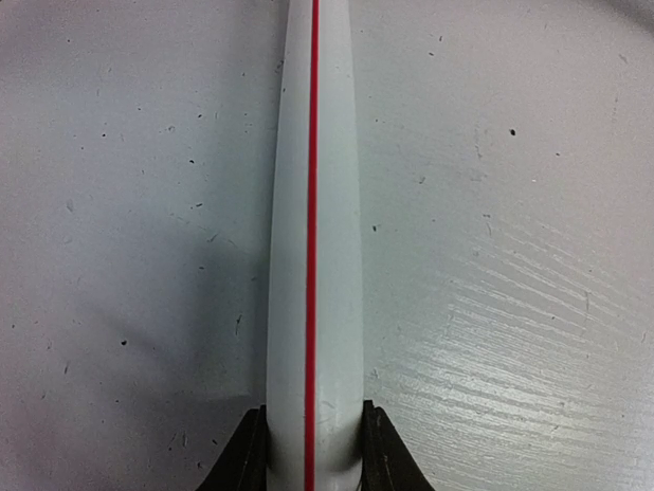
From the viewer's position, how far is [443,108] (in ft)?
0.41

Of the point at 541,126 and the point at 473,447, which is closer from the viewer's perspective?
the point at 473,447

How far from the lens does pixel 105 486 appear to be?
3.58 inches

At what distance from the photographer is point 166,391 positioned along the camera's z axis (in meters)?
0.10

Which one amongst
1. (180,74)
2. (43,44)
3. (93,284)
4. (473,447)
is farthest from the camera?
(43,44)

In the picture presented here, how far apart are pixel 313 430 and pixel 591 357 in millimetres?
93

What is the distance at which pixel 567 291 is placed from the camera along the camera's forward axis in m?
0.10

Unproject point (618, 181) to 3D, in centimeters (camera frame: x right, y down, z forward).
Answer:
(11.9, -2.5, 11.2)

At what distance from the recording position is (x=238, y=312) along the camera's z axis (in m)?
0.11

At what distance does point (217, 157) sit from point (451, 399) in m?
0.11

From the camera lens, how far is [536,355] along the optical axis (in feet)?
0.32

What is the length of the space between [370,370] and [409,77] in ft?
0.36

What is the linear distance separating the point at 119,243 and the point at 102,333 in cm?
3.3

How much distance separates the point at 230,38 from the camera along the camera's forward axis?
145 millimetres

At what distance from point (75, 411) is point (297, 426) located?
8.8cm

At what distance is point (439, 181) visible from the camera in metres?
0.12

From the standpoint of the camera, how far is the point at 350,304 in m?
0.10

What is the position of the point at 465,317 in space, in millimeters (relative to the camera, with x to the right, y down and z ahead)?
(42, 22, 103)

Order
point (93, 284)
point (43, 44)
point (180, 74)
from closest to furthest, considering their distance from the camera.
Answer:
point (93, 284), point (180, 74), point (43, 44)

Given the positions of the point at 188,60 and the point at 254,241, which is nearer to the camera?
the point at 254,241

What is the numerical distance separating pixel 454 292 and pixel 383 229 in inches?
1.17

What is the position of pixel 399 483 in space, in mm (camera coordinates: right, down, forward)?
(15, 49, 62)
